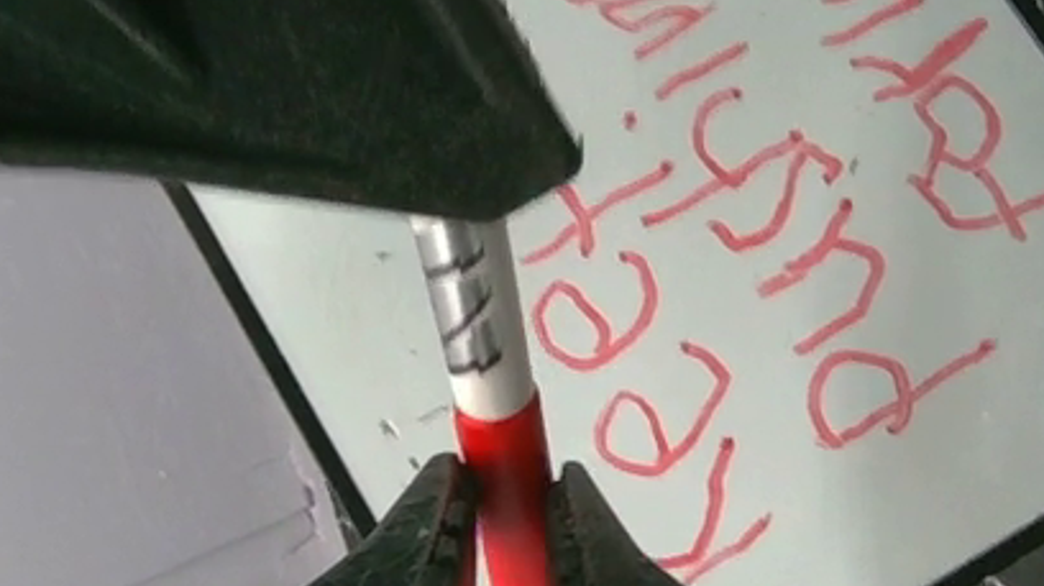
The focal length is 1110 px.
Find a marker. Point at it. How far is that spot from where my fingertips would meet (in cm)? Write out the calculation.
Where the fingertips would meet: at (507, 470), depth ~ 14.9 cm
Marker: at (466, 252), depth ~ 11.8 cm
Forward = object depth - fingertip depth = 11.8 - 14.9 = -3.1 cm
Right of the fingertips ~ -0.4 cm
Down from the fingertips ~ -2.7 cm
Distance = sqrt(forward**2 + right**2 + down**2) = sqrt((-3.1)**2 + (-0.4)**2 + (-2.7)**2) = 4.1 cm
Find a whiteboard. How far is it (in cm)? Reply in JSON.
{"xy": [881, 321], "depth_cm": 26.6}
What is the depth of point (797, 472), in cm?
26.2
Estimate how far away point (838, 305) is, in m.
0.267
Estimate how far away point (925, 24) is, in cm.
27.5
